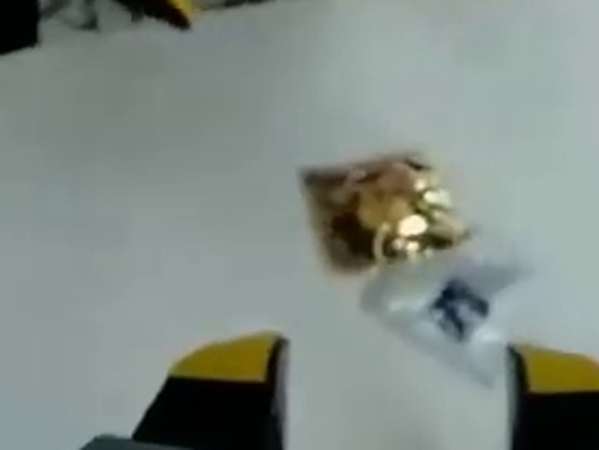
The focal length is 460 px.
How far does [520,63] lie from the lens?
0.287 m

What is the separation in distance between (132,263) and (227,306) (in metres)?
0.049

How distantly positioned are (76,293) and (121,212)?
4.8 cm

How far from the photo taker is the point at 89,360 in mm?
168

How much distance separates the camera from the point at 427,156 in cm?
23.1

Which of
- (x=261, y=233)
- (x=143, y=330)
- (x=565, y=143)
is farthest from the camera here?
(x=565, y=143)

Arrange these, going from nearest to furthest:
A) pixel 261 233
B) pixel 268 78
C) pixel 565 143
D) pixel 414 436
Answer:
pixel 414 436, pixel 261 233, pixel 565 143, pixel 268 78

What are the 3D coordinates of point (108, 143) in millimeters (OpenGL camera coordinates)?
(-109, 40, -241)

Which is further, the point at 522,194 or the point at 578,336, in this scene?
the point at 522,194

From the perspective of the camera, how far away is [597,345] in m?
0.161

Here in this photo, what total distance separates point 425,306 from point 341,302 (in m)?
0.034

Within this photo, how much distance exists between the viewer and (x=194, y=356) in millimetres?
103

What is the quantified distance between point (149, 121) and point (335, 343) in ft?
0.534

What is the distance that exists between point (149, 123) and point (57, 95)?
83mm

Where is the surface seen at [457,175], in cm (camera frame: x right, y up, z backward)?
(8.0, 2.4, -22.3)

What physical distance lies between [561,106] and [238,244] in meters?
0.221

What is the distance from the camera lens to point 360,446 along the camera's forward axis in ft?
0.488

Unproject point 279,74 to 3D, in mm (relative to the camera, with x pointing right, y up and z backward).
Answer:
(-15, 93, -276)

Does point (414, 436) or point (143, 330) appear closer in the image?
point (414, 436)

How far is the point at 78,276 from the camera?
0.191 m

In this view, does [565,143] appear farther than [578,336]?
Yes

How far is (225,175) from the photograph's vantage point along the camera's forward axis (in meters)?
0.226

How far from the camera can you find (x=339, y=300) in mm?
185
